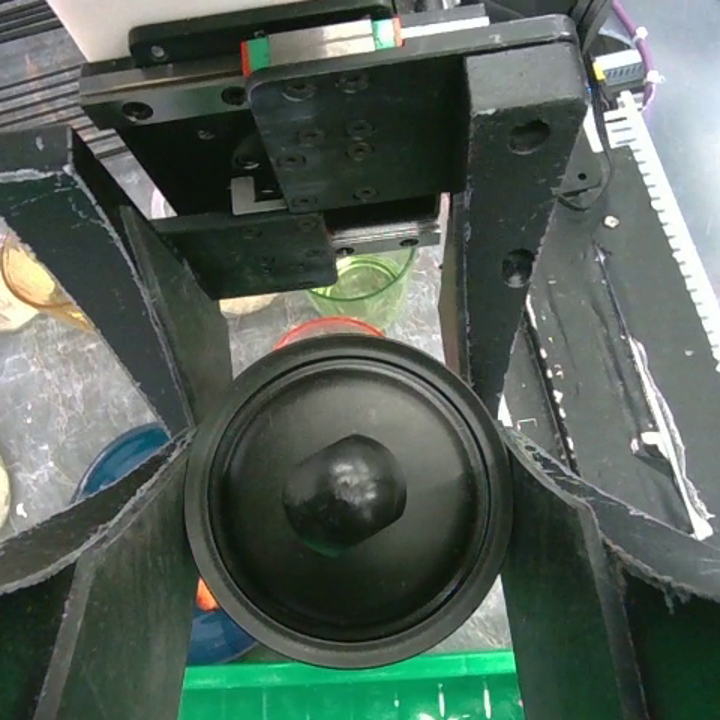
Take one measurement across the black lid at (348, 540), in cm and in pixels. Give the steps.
True span ≈ 5.9 cm
Edge pixels: (348, 336), (348, 666)
Apparent span = 666 - 336 = 330 px
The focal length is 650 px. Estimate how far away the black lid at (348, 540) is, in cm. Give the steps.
Depth = focal length × true span / apparent span = 650 × 5.9 / 330 = 11.6 cm
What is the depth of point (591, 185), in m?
0.482
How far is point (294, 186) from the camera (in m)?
0.146
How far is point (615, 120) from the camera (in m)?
0.506
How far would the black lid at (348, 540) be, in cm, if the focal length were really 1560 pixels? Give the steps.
Depth = focal length × true span / apparent span = 1560 × 5.9 / 330 = 27.9 cm
